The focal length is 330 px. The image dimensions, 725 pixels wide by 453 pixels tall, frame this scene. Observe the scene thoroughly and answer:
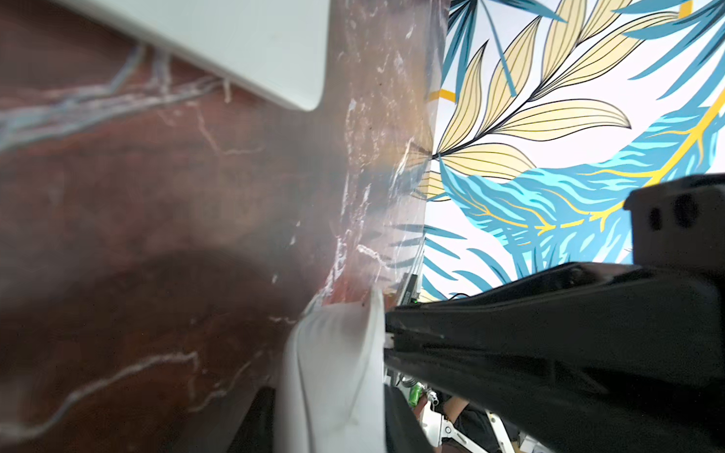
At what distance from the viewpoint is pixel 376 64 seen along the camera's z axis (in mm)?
193

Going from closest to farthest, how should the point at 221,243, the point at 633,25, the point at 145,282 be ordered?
the point at 145,282 < the point at 221,243 < the point at 633,25

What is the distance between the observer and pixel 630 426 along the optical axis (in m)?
0.084

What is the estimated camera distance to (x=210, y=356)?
8.2 cm

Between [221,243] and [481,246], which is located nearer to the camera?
[221,243]

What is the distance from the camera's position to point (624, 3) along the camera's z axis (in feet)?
1.982

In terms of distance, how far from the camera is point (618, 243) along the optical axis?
69.9 cm

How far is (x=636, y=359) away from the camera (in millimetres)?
84

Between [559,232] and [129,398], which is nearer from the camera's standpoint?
[129,398]

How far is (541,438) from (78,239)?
113 millimetres

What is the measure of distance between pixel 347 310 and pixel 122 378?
6.1 centimetres

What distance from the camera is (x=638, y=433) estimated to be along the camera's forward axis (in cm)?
8.3

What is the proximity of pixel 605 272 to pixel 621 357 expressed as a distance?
3.4 centimetres

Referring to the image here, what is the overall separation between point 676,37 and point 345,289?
746mm

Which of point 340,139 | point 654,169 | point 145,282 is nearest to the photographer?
point 145,282

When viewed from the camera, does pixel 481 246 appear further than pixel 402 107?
Yes

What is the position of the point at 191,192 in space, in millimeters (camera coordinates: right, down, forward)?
(-37, -7, 68)

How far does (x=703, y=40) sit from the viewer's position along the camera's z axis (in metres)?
0.592

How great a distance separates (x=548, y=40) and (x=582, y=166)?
23.2cm

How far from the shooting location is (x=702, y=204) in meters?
0.086

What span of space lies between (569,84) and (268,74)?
0.741 metres

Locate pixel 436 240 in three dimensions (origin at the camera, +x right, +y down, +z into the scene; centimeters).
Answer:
(16.8, 3.0, 79.4)

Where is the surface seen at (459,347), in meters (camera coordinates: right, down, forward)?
(0.029, 0.035, 0.108)
